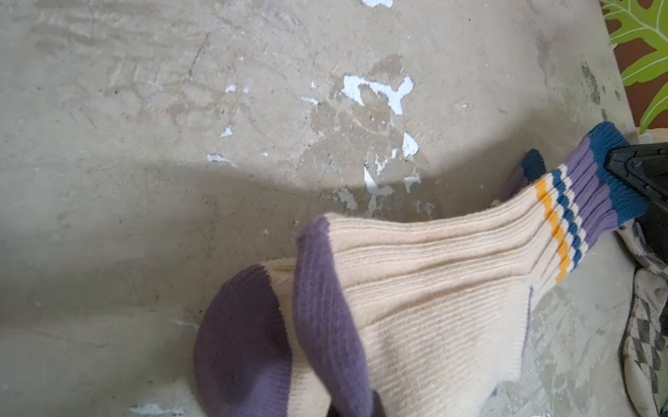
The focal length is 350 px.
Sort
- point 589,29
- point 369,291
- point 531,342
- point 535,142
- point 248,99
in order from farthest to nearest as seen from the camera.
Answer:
point 589,29
point 535,142
point 531,342
point 248,99
point 369,291

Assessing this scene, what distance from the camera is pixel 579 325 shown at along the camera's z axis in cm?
29.9

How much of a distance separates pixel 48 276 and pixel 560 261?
25.6cm

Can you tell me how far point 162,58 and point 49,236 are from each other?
7.5cm

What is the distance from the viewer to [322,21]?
0.203 meters

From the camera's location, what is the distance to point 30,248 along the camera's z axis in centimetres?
11.5

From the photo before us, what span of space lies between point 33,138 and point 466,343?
6.97 inches

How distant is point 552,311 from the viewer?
0.911ft

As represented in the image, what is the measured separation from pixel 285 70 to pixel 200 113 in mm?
51

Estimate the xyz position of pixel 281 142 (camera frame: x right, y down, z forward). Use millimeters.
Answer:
(-24, -29, 171)

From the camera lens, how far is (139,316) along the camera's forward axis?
12.6 cm

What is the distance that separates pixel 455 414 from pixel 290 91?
15.7 cm

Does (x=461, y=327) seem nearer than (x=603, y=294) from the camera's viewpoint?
Yes

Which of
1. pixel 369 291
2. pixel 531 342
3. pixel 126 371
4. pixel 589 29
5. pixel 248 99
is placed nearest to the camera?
pixel 126 371

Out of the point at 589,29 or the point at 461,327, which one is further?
the point at 589,29

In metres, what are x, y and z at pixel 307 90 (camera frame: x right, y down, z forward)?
(-0.013, -0.057, 0.186)

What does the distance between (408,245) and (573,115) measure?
35.1cm

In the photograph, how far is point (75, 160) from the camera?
0.414 ft

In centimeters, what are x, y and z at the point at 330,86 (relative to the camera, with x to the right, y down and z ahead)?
(-0.1, -6.3, 19.6)

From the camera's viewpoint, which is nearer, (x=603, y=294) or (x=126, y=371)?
(x=126, y=371)

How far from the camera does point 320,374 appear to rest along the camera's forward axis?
8.4 cm

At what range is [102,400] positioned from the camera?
0.381 feet

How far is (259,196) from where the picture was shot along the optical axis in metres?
0.159
